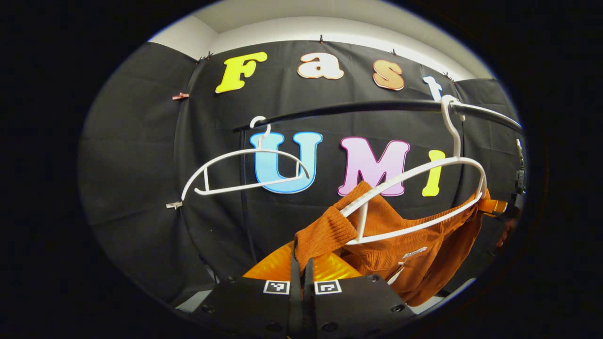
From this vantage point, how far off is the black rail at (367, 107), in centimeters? 18.6 centimeters
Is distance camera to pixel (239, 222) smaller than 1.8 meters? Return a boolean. true
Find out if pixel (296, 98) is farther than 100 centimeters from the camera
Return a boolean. false
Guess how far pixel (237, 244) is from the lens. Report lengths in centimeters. 78.6 centimeters
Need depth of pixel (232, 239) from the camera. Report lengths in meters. 0.780 meters
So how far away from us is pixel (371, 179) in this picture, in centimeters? 63.0 centimeters
